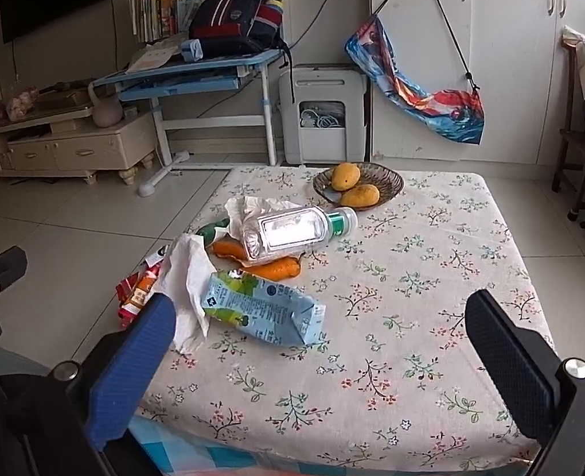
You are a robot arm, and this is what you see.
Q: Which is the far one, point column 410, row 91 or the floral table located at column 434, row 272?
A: Measured from the camera, the farther of point column 410, row 91 and the floral table located at column 434, row 272 is point column 410, row 91.
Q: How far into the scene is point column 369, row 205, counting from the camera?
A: In camera coordinates, point column 369, row 205 has a depth of 0.54 metres.
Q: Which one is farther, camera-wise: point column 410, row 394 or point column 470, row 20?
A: Comparing point column 410, row 394 with point column 470, row 20, the object at greater depth is point column 470, row 20.
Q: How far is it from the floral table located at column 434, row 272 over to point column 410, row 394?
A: The floral table located at column 434, row 272 and point column 410, row 394 sit about 0.18 metres from each other.
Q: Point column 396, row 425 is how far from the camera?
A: Point column 396, row 425 appears at a camera distance of 0.27 metres.
